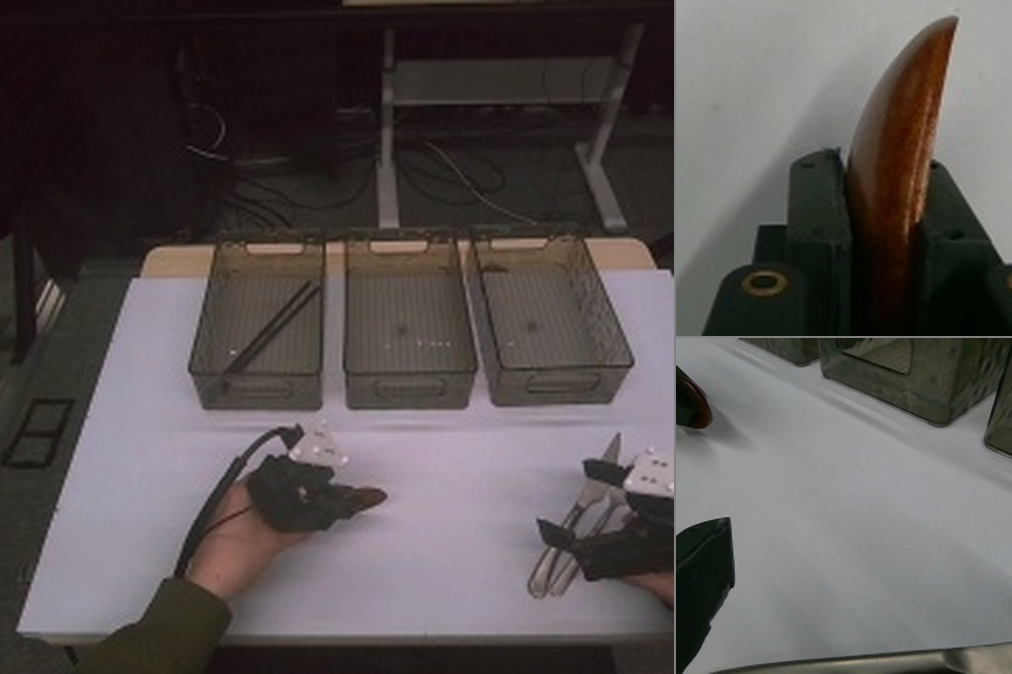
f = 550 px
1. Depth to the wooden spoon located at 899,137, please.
Looks like 3.3 in.
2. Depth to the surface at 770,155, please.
Looks like 5.2 in.
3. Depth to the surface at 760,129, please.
Looks like 5.2 in.
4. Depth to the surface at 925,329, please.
Looks like 3.0 in.
